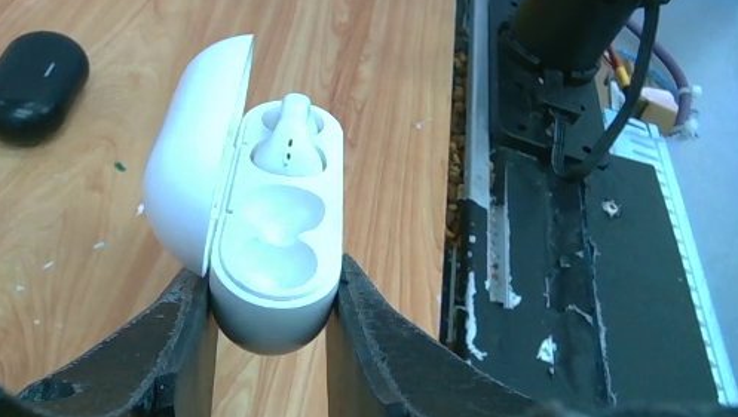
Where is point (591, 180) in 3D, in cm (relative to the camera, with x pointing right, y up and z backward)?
(12.2, 1.6, -37.7)

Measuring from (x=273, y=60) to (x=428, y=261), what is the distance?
14.8 centimetres

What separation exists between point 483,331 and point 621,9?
21.6 cm

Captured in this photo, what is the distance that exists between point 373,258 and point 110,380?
0.723 ft

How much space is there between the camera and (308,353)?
251 mm

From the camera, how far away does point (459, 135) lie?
38.1cm

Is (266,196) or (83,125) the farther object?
(83,125)

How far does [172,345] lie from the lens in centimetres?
8.9

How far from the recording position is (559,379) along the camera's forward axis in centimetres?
28.5

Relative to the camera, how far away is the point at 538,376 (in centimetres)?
28.3

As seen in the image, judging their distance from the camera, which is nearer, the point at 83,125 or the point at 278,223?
the point at 278,223

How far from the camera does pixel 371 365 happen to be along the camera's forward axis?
8.9cm

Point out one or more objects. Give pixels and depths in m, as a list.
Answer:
- open white case (257,207): 0.123 m

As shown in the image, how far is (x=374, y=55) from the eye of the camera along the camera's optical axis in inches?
15.56

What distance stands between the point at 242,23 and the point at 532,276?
0.707 ft

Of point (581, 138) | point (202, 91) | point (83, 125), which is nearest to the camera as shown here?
point (202, 91)

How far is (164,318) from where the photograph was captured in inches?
3.95

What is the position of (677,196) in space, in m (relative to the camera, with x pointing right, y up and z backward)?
(0.176, 0.007, -0.395)
